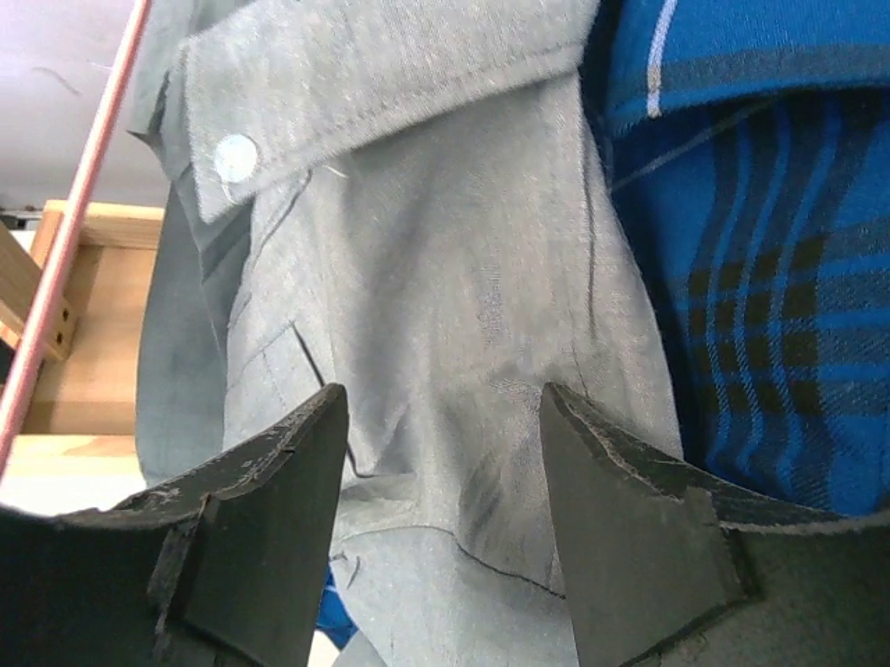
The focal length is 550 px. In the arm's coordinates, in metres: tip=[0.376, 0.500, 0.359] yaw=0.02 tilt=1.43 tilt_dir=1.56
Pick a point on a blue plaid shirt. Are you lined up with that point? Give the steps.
Blue plaid shirt: at (740, 114)
Where the gripper would land, going straight down: (399, 475)
Offset right in the image ≈ 0.061 m
Offset up in the image ≈ 0.052 m
Image right, in the arm's axes = (cos(yaw), sin(yaw)) = (cos(0.02), sin(0.02)) = (1.000, 0.020)
Image up, in the arm's axes = (-sin(yaw), cos(yaw)) = (-0.020, 1.000)
Move = offset right * image right + offset up * image up = 0.061 * (1.000, 0.020) + 0.052 * (-0.020, 1.000) = (0.060, 0.053) m
Target = tip + move = (0.376, 0.500) + (0.060, 0.053) = (0.436, 0.553) m
Distance to move = sqrt(0.060^2 + 0.053^2) = 0.080 m
Lined up (within 0.02 m)? 0.080 >= 0.02, so no
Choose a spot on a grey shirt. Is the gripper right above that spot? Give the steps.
Grey shirt: at (359, 118)
Where the gripper would land, going straight down: (399, 475)
Offset right in the image ≈ -0.030 m
Offset up in the image ≈ 0.042 m
Image right, in the arm's axes = (cos(yaw), sin(yaw)) = (cos(0.02), sin(0.02)) = (1.000, 0.020)
Image up, in the arm's axes = (-sin(yaw), cos(yaw)) = (-0.020, 1.000)
Move = offset right * image right + offset up * image up = -0.030 * (1.000, 0.020) + 0.042 * (-0.020, 1.000) = (-0.031, 0.041) m
Target = tip + move = (0.376, 0.500) + (-0.031, 0.041) = (0.345, 0.541) m
Distance to move = sqrt((-0.031)^2 + 0.041^2) = 0.051 m
Lined up (within 0.02 m)? 0.051 >= 0.02, so no
